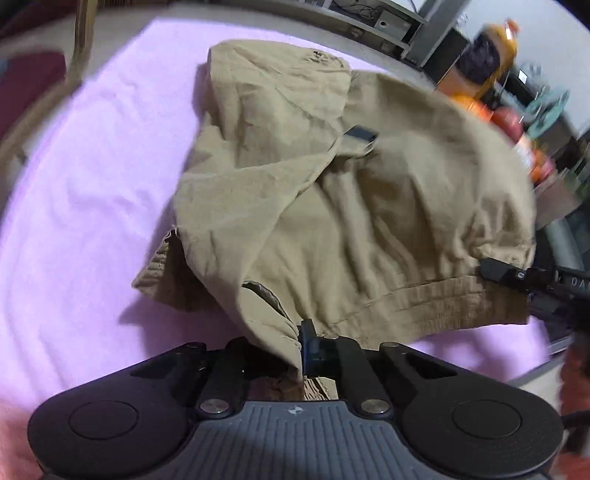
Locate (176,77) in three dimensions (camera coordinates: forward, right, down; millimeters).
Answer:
(244, -138, -209)

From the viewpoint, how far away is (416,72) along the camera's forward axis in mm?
1878

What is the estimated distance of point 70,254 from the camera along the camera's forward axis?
141mm

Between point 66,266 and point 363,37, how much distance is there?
8.314 ft

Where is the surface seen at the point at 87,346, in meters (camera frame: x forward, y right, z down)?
(0.125, -0.128, 0.054)

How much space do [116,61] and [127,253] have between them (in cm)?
30.0

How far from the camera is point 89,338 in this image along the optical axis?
128 mm

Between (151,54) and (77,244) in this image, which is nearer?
(77,244)

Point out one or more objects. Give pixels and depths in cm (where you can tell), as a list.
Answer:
- lilac cloth [92,184]: 16.6 cm
- khaki shorts [332,192]

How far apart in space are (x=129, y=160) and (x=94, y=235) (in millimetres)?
72

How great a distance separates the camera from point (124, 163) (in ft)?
0.598

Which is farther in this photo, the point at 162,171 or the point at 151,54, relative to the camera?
the point at 151,54

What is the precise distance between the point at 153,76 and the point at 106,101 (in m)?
0.067

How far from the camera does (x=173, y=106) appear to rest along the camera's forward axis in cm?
22.4

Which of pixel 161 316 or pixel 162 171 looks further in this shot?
pixel 162 171

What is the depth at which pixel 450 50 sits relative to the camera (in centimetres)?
146.8

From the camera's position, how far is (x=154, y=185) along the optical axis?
18.4 cm

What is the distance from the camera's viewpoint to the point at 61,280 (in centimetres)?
13.3
